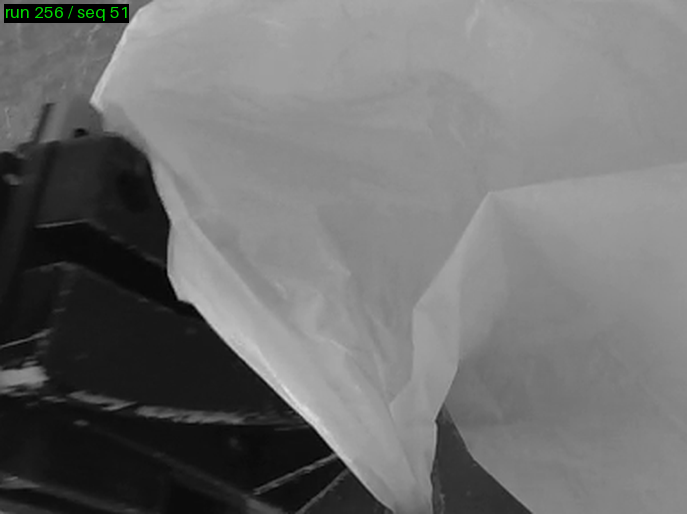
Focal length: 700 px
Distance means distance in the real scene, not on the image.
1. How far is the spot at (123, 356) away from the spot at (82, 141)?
42 millimetres
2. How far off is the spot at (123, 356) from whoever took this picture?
122 millimetres
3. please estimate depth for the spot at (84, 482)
126 millimetres
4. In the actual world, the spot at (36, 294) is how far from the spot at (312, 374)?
49 millimetres
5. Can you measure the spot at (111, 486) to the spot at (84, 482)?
7 millimetres
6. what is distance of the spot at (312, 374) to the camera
133 millimetres
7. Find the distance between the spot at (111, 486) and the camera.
131 millimetres
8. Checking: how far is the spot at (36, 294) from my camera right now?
119 millimetres
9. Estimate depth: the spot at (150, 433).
137 millimetres
